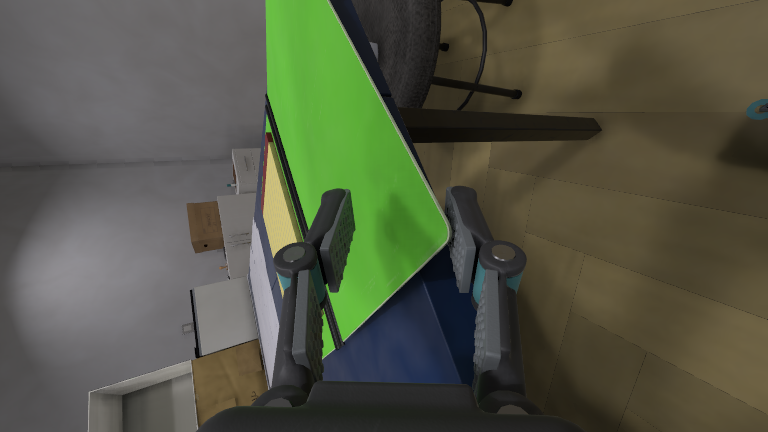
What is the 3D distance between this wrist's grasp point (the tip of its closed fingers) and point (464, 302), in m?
0.072

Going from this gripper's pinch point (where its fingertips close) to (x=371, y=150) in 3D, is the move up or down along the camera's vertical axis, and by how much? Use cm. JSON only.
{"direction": "up", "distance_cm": 4.1}

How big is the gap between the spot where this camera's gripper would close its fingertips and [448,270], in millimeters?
61

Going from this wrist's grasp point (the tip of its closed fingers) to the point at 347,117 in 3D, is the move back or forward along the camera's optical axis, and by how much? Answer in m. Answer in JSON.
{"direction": "forward", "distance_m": 0.052}

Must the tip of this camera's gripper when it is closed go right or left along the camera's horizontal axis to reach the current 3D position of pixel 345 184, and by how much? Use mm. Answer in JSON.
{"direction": "left", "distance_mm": 34}

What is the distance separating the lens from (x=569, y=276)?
2.765 feet

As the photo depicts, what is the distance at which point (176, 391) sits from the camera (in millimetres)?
1334

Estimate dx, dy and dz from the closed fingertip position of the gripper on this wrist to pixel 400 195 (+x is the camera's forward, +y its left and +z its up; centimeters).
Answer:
(1.0, -0.2, 1.4)

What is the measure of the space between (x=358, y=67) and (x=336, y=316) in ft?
0.770

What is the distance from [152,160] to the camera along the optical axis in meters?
3.187

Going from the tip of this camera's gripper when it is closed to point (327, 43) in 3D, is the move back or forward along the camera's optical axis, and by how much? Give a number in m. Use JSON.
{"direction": "forward", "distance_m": 0.061}

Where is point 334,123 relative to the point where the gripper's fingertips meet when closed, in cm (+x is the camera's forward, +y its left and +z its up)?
(7.5, 4.2, 7.0)

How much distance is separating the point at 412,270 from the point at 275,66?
33.3cm

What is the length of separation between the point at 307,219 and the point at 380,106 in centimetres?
22.6

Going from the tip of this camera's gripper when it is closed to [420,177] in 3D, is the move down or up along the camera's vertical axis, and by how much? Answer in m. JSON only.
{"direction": "up", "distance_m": 0.021}

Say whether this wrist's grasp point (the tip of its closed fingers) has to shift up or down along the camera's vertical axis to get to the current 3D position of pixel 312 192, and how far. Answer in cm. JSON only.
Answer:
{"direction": "up", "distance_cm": 2.8}

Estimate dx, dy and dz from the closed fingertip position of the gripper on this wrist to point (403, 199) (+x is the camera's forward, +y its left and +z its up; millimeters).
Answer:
(8, -3, 12)

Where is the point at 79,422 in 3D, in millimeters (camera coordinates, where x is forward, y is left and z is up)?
(2200, 2264, -1535)

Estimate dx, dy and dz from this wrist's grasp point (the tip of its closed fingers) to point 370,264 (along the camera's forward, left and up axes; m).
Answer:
(0.060, 0.015, -0.028)

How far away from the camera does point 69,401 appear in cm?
222.5
